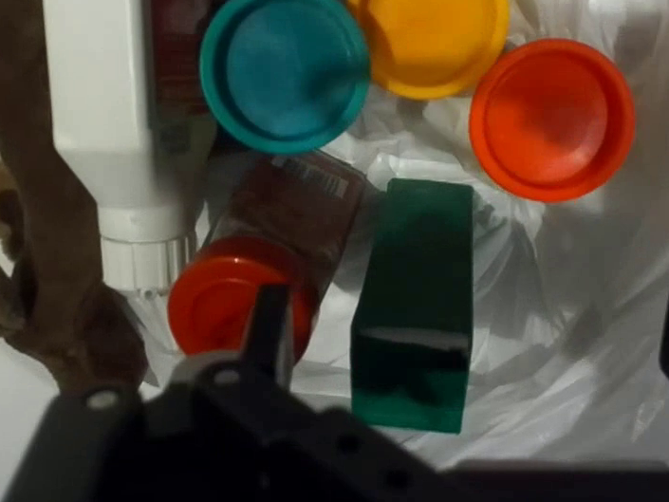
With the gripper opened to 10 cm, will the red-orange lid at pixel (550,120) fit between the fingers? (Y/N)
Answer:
Y
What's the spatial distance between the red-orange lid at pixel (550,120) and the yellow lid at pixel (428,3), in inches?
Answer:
That's roughly 2.1 in.
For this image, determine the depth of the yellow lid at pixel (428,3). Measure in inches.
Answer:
Somewhere near 8.4 in.
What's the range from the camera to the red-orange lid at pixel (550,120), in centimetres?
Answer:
Somewhere near 22.3 cm.
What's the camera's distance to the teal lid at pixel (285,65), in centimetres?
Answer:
It's 20.5 cm away.
